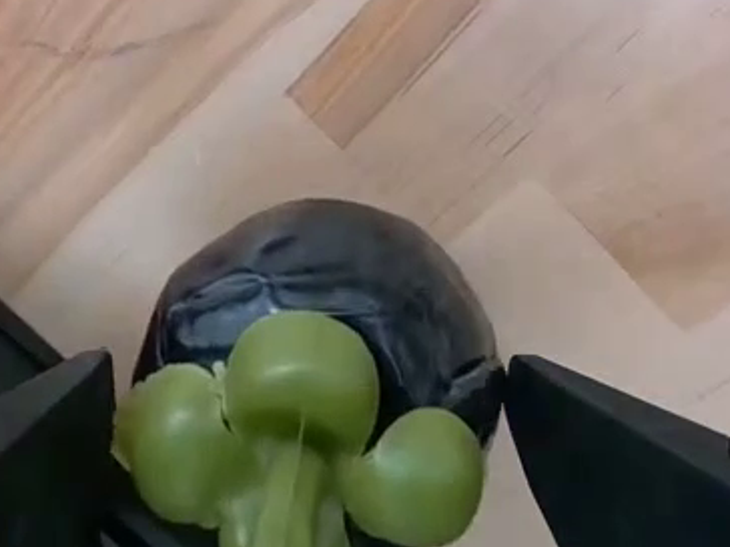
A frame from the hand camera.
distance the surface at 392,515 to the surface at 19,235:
10.8 cm
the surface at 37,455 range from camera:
7.2 cm
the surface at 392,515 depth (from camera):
8.8 cm
